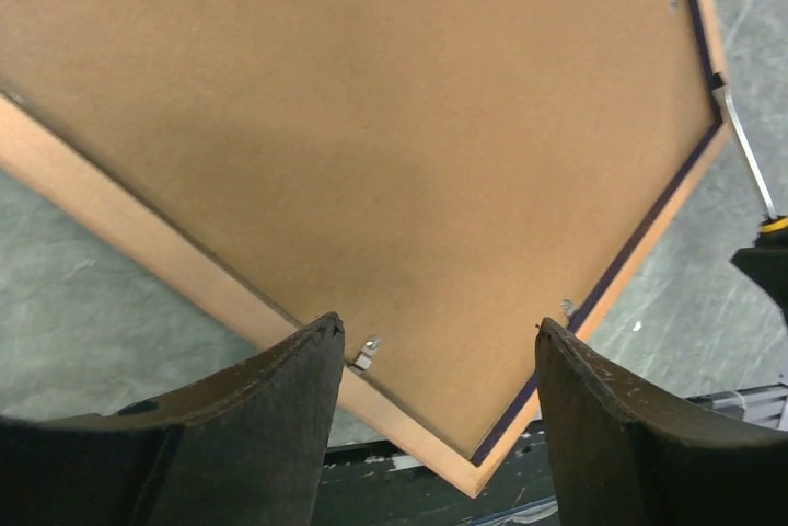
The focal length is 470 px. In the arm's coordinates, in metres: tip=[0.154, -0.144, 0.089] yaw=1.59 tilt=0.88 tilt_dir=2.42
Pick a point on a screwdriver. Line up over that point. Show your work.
Screwdriver: at (776, 229)
Where the gripper would land: (339, 270)
Error right in the image ≈ 0.253 m
Error up in the image ≈ 0.000 m
Image right, in the arm's axes = (cos(yaw), sin(yaw)) = (cos(1.59), sin(1.59)) = (-0.019, 1.000)
Image up, in the arm's axes = (-sin(yaw), cos(yaw)) = (-1.000, -0.019)
Move = error right × image right + error up × image up = 0.253 × (-0.019, 1.000) + 0.000 × (-1.000, -0.019) = (-0.005, 0.253) m
New position = tip + move = (0.154, -0.144) + (-0.005, 0.253) = (0.149, 0.109) m
Distance to move = √((-0.005)² + 0.253²) = 0.253 m
Lined up already (within 0.02 m)? 0.253 ≥ 0.02, so no
